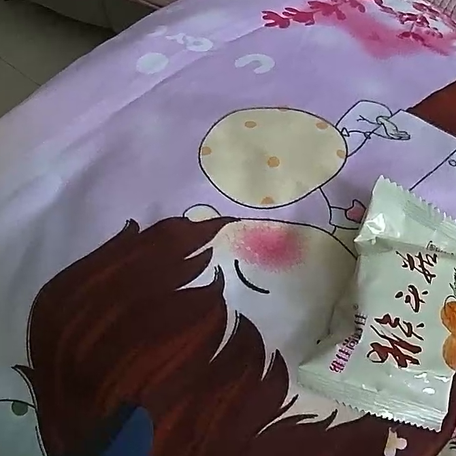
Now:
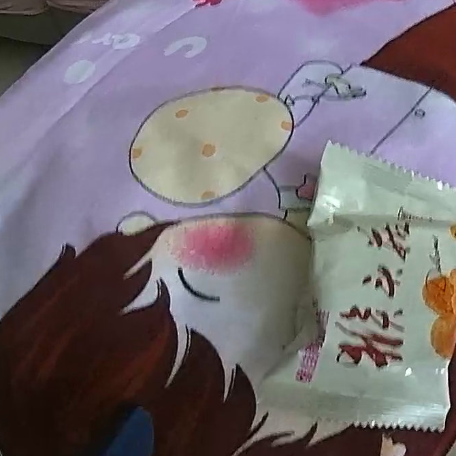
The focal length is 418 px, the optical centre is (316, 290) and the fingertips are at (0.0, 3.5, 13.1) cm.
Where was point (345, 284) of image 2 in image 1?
[381, 295]
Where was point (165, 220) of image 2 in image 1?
[228, 216]
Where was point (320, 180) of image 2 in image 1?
[369, 206]
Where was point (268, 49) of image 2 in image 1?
[329, 80]
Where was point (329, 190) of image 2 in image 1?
[375, 216]
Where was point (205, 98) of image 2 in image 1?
[272, 114]
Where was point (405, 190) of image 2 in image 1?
[436, 227]
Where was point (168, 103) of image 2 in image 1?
[238, 112]
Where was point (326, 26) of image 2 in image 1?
[380, 69]
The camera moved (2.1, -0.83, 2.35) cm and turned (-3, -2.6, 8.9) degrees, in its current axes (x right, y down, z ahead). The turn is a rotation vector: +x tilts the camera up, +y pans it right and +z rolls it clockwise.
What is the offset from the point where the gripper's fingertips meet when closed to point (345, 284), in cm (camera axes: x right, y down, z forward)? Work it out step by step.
Match in image 1: (381, 295)
Lens distortion: small
Corrected for the turn = (381, 295) rotated by (3, 2.6, -8.9) degrees = (399, 261)
Shift in x = 399 - 345 = 54 px
Pixels from centre = 399 - 316 = 83 px
Depth = (focal length · move right - pixels from centre · move ahead) / shift = (418 · 2.1 - 83 · 2.35) / 54 = (877.8 - 195.05) / 54 = 682.75 / 54 = 12.6 cm
Right of the camera = (x - centre x) · depth / focal length = (345 - 316) · 12.6 / 418 = 0.9 cm
Down from the camera = (y - centre y) · depth / focal length = (284 - 290) · 12.6 / 418 = -0.2 cm
From the fingertips = (right, down, depth) - fingertips = (0.9, -0.2, 12.6) - (0.0, 3.5, 13.1) = (0.9, -3.7, -0.5) cm
Between the fingers? no
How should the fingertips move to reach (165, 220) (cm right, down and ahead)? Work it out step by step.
Match in image 1: (228, 216)
Lens distortion: significant, but it mostly cancels in the depth
Corrected for the turn = (228, 216) rotated by (3, 2.6, -8.9) degrees = (235, 207)
Shift in x = 235 - 165 = 70 px
Pixels from centre = 235 - 316 = -81 px
Depth = (focal length · move right - pixels from centre · move ahead) / shift = (418 · 2.1 - (-81) · 2.35) / 70 = (877.8 - (-190.35)) / 70 = 1068.15 / 70 = 15.3 cm
Right of the camera ≈ -5.8 cm
Down from the camera ≈ -2.7 cm
From the fingertips = (right, down, depth) - fingertips = (-5.8, -2.7, 15.3) - (0.0, 3.5, 13.1) = (-5.8, -6.2, 2.2) cm
Between the fingers? no
